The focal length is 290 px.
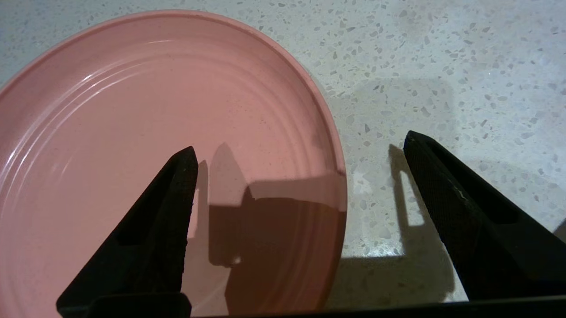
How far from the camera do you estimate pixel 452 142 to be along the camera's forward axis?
12.8 centimetres

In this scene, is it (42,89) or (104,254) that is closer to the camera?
(104,254)

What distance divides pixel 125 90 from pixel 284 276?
0.138 meters

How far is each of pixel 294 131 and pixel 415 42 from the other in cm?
7.9

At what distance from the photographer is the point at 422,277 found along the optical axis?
0.380 feet

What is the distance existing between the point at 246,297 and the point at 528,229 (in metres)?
0.104

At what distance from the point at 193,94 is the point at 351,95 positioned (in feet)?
0.277

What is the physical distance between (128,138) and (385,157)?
0.140 m

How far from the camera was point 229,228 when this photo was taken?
0.451 feet

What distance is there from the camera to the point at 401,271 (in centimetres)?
11.8

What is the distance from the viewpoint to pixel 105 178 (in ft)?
0.528

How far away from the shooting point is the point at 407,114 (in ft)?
0.446

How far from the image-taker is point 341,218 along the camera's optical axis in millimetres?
111

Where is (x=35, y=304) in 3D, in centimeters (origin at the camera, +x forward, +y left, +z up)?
(14.1, 12.1, -7.0)

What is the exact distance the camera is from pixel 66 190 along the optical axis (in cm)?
16.3

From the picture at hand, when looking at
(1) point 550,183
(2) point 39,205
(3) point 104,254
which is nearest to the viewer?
(3) point 104,254

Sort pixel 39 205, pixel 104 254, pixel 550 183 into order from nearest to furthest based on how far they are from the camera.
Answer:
pixel 104 254
pixel 550 183
pixel 39 205

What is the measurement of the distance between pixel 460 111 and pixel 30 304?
0.227 meters

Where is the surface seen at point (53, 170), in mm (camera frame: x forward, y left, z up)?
(165, 132, -4)

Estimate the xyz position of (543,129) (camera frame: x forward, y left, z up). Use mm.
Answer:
(122, -115, 15)

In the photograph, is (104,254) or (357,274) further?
(357,274)

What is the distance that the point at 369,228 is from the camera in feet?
0.413
